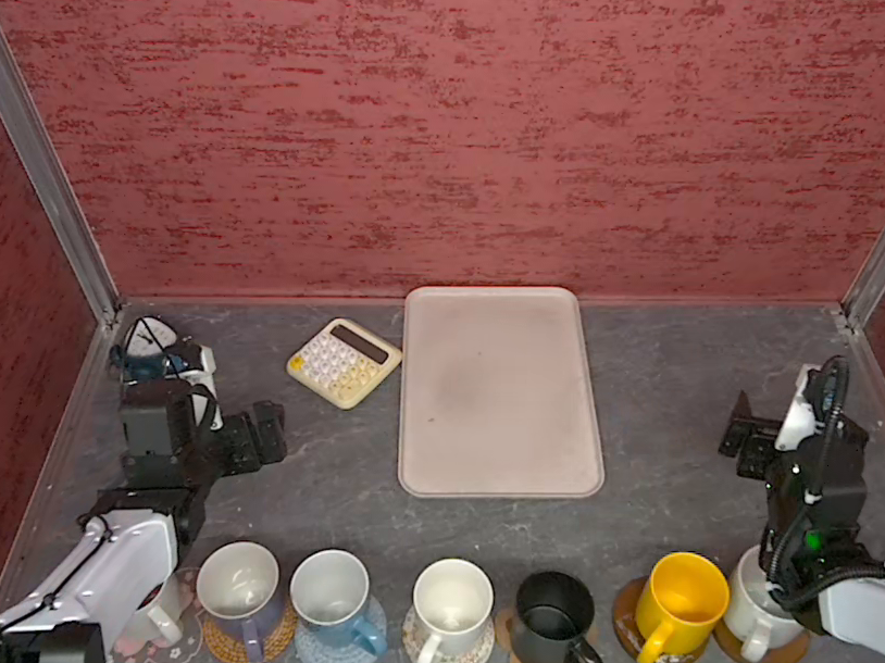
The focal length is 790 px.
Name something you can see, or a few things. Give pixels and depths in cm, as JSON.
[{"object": "blue mug", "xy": [329, 589], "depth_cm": 88.7}, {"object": "black mug", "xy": [552, 610], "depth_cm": 90.1}, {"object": "brown round coaster", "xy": [778, 658], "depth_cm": 87.6}, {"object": "dark brown glossy coaster", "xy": [624, 613], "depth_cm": 91.5}, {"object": "grey knitted coaster", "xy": [350, 661], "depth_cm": 88.3}, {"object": "yellow mug", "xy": [681, 601], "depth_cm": 90.0}]
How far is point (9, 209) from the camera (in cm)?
101.7
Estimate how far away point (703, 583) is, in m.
0.85
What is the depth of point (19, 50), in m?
0.96
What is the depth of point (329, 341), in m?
1.17
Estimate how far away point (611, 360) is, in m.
1.17
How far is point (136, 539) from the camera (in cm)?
59.7
